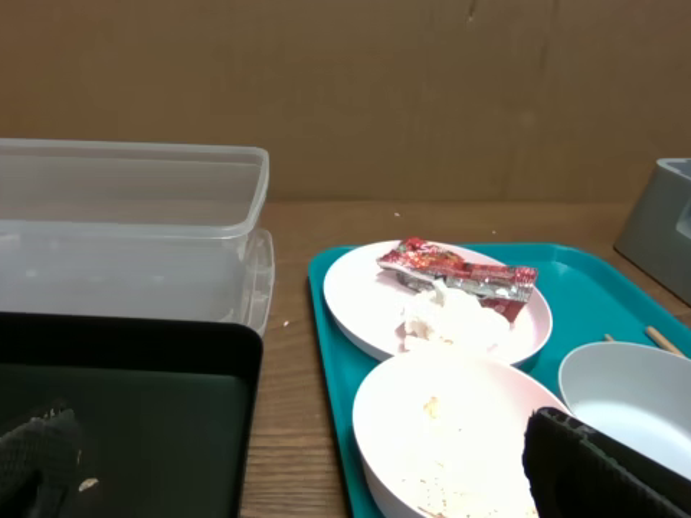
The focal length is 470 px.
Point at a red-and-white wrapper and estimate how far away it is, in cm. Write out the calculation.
Location: (501, 285)
Edge pixels: (382, 256), (529, 296)
Size in pixels = sqrt((529 - 382)**2 + (296 - 256)**2) = 152 px
Physical size ~ 13.1 cm
Distance from the camera = focal length * physical size / size in pixels = 470 * 13.1 / 152 = 40.5 cm
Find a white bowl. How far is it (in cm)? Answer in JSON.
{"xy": [649, 396], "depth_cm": 30.4}
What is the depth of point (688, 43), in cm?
56.2
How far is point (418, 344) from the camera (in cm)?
33.8
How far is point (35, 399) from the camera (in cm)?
30.7
